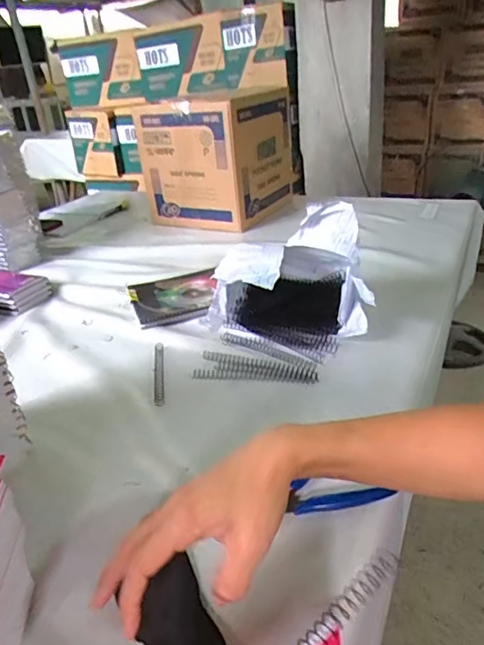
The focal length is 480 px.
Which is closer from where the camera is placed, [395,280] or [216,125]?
[395,280]

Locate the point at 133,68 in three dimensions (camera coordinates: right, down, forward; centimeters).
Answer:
(-42.7, -99.8, 189.4)

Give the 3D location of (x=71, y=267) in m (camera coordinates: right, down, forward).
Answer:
(-0.358, -0.115, 1.014)

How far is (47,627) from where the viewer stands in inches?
14.01

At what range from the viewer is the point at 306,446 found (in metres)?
0.315

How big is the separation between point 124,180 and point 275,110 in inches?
44.90

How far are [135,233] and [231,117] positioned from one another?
0.386 meters

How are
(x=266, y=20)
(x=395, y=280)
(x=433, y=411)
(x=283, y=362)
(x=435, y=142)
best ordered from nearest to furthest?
1. (x=433, y=411)
2. (x=283, y=362)
3. (x=395, y=280)
4. (x=266, y=20)
5. (x=435, y=142)

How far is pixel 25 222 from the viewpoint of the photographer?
1007 millimetres

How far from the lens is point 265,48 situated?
161.0 centimetres

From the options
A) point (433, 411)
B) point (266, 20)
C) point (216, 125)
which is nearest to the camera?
point (433, 411)

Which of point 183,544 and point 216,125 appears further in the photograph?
point 216,125

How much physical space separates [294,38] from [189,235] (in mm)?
908

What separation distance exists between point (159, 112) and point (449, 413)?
0.949 m

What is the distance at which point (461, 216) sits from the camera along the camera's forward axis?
3.721ft

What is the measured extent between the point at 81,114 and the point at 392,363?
6.303 ft

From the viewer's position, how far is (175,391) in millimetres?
612

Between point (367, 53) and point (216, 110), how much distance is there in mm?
798

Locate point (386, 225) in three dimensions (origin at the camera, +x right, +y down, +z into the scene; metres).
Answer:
(0.318, -0.214, 1.059)

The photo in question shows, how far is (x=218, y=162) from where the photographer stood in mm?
1053

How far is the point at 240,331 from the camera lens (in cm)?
68.7

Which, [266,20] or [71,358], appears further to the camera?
[266,20]

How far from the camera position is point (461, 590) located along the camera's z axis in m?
1.111
